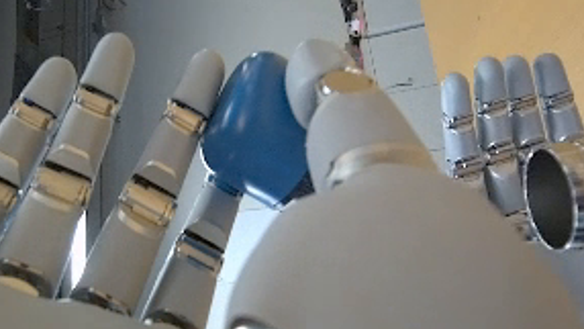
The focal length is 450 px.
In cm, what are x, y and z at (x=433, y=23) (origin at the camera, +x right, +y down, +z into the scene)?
(26.3, -25.8, 104.3)

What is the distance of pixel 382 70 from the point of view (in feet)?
11.130

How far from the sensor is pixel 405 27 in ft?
11.297

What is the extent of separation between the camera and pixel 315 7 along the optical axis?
158.71 inches

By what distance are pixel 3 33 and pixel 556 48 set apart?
298.1cm

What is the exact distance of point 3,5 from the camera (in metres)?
2.648

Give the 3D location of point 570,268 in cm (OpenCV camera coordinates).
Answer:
(16.6, 6.3, 34.1)

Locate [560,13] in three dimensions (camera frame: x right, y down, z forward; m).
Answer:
(0.290, -0.156, 0.634)

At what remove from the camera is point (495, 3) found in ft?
2.572

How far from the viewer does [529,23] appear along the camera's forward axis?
699 mm

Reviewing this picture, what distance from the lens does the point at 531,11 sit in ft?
2.270

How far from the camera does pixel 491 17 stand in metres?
0.800

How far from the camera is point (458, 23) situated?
92.3 centimetres
